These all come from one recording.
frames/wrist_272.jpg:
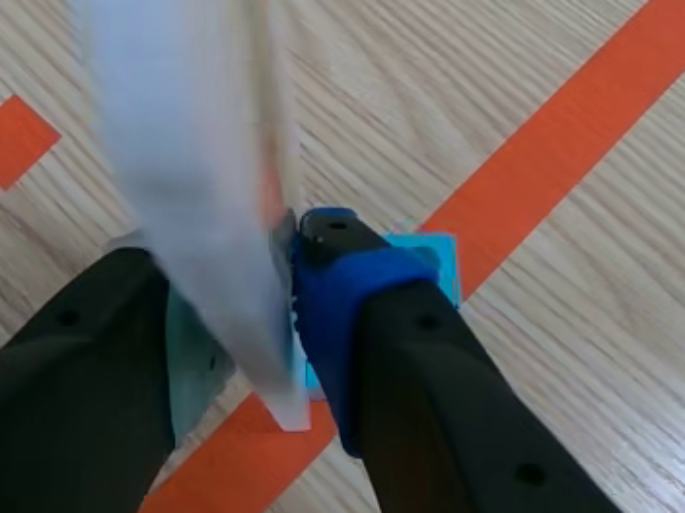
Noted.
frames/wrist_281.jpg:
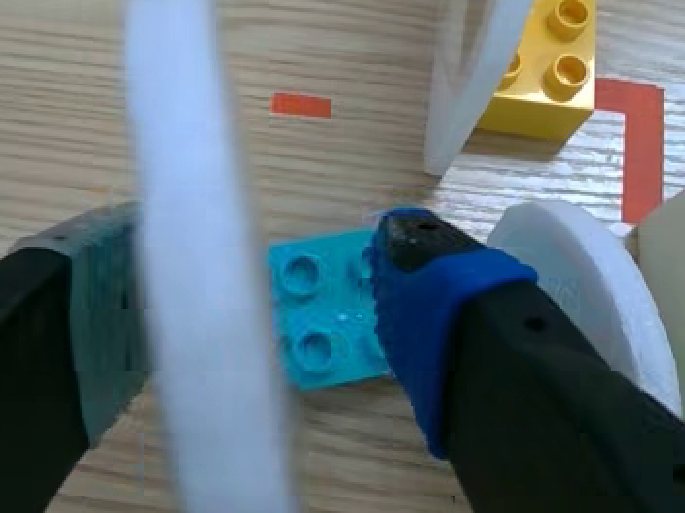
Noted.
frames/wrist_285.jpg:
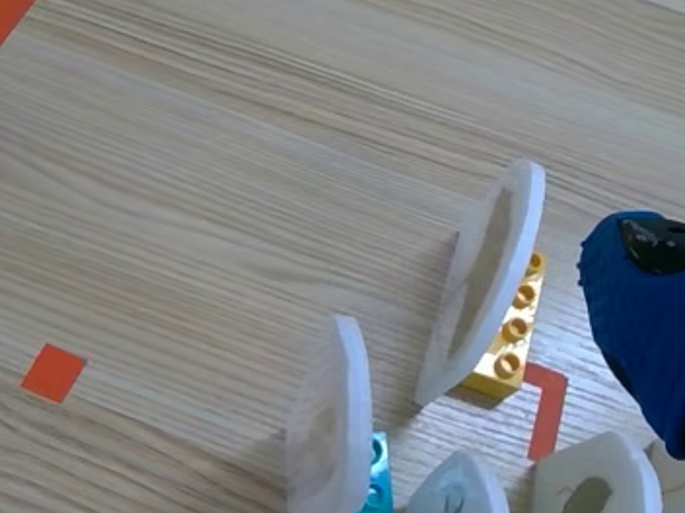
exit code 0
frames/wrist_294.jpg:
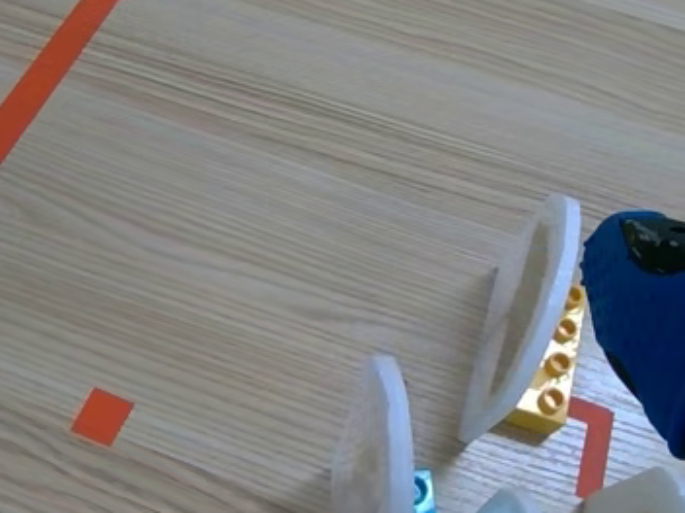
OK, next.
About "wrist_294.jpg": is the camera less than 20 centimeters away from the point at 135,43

no

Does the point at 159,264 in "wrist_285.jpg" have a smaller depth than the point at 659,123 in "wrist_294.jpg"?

yes

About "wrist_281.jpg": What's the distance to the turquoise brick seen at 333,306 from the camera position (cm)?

about 17.0 centimeters

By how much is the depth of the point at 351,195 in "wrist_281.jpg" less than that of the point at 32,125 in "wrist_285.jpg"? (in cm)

15.9 centimeters

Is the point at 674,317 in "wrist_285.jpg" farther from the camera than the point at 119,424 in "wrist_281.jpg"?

no

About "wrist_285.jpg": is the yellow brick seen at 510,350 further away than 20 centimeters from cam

yes

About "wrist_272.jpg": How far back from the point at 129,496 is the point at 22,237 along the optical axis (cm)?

about 9.2 centimeters

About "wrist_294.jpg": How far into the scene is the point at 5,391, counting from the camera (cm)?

about 32.6 centimeters

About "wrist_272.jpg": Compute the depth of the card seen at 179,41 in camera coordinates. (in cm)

about 6.1 centimeters

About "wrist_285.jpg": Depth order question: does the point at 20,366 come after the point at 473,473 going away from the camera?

yes

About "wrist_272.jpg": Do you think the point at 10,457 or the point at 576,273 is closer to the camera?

the point at 10,457

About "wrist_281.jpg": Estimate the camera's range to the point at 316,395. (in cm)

about 18.8 centimeters

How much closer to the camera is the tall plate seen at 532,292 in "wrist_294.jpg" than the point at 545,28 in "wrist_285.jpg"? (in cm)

14.9 centimeters

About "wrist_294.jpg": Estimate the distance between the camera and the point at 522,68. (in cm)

about 42.5 centimeters

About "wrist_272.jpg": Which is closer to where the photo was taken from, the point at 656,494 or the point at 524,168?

the point at 656,494

